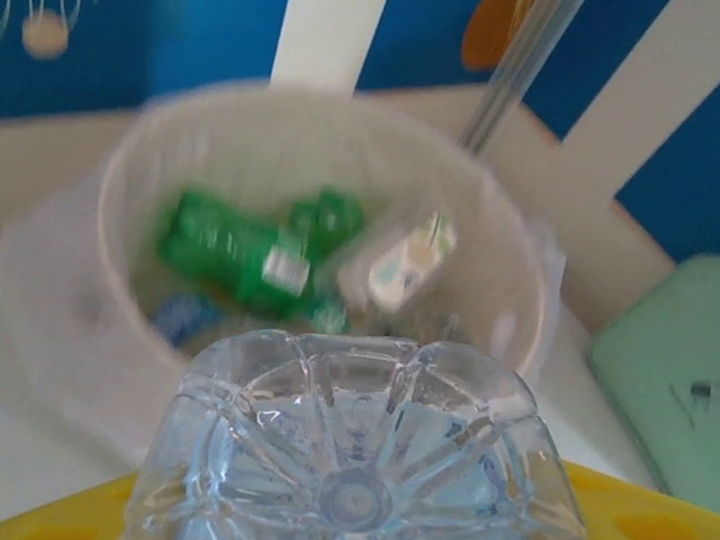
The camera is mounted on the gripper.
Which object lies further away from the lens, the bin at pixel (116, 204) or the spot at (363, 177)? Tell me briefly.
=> I'd go with the spot at (363, 177).
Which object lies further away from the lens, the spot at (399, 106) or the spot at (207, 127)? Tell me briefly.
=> I'd go with the spot at (399, 106).
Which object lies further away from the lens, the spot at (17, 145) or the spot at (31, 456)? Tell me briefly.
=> I'd go with the spot at (17, 145).
